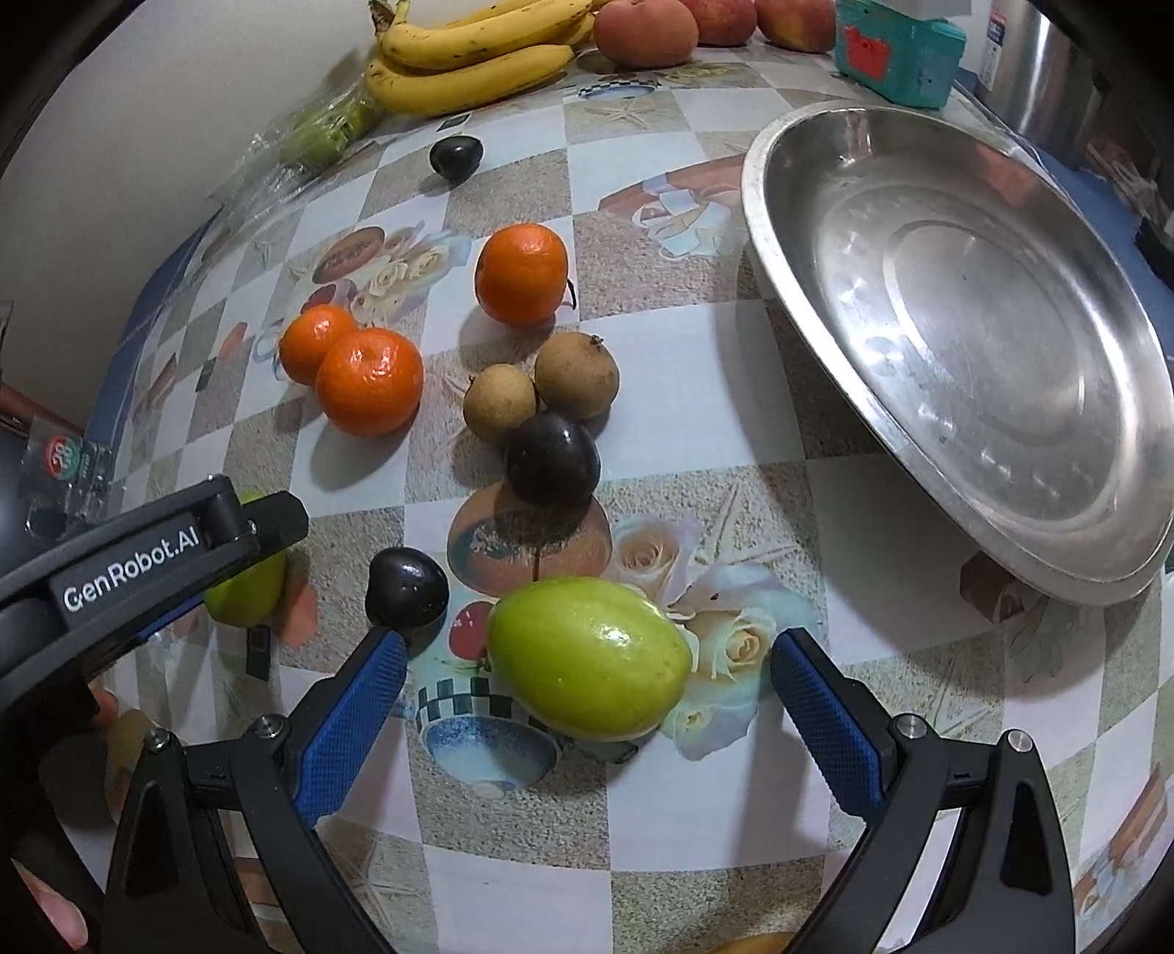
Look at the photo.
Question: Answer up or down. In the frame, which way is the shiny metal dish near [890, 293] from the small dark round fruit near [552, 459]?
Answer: up

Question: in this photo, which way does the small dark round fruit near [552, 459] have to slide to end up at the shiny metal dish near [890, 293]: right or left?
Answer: right

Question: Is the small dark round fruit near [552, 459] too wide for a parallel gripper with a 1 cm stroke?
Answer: yes

